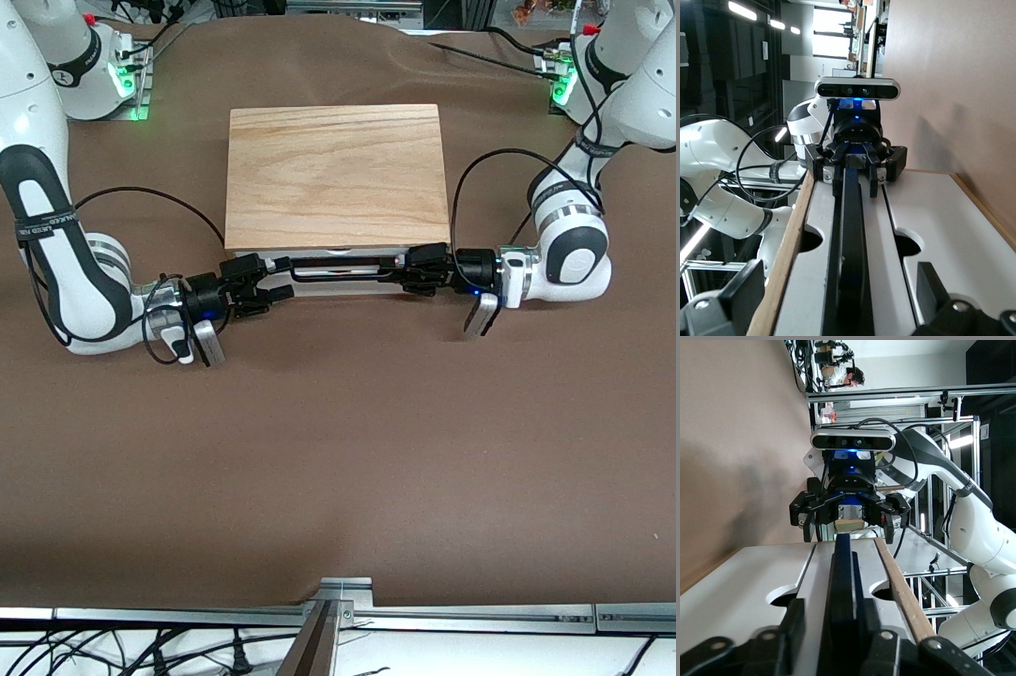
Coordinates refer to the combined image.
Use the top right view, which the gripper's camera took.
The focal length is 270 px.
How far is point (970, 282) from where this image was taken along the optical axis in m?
0.177

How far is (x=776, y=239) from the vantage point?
31.18 inches

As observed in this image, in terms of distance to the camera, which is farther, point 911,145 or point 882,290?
point 911,145

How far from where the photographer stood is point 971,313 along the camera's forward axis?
10.0cm

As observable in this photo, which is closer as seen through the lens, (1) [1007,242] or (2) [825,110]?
(1) [1007,242]

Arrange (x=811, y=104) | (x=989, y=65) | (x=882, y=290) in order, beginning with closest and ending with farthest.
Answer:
(x=882, y=290), (x=989, y=65), (x=811, y=104)

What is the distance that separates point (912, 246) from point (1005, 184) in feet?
0.384

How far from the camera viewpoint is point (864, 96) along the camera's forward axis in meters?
0.328

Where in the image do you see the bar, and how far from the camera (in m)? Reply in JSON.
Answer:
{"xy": [850, 231], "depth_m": 0.171}

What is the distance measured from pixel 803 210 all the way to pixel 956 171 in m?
0.232

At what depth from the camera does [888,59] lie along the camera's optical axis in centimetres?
112.2

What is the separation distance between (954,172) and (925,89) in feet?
0.803

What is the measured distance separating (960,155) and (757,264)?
311 millimetres

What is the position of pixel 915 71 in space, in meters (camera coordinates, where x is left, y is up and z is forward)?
(-0.165, 0.235, 0.654)

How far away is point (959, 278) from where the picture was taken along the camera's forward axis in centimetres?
18.0

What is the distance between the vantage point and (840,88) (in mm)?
323

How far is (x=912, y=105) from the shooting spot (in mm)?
660

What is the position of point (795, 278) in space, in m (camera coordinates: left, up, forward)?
(0.034, -0.072, 0.176)
